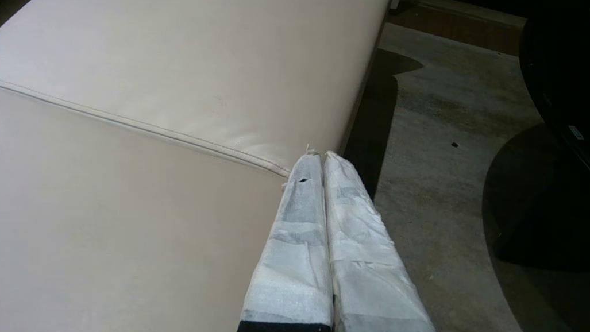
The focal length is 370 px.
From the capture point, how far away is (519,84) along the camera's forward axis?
1305 mm

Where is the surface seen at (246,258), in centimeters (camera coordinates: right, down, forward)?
(-4.3, 8.1, 32.0)

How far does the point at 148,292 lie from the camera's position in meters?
0.29

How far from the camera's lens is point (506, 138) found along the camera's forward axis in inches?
44.06

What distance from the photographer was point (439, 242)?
853 mm

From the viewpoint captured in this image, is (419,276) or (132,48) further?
(419,276)

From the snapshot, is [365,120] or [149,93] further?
[365,120]

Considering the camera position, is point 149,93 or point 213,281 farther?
point 149,93

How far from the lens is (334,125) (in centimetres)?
45.2

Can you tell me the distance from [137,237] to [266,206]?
12.0cm

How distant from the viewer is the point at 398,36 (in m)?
1.46

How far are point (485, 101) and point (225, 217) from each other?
3.759 feet

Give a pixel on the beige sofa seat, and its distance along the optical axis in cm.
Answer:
(118, 201), 34.1 cm

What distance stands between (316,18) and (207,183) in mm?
350

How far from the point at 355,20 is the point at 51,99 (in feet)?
1.45

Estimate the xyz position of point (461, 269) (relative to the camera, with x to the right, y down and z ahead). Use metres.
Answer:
(0.366, 0.229, 0.814)

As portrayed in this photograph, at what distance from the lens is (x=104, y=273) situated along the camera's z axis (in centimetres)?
29.4

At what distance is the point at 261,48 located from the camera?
1.711ft
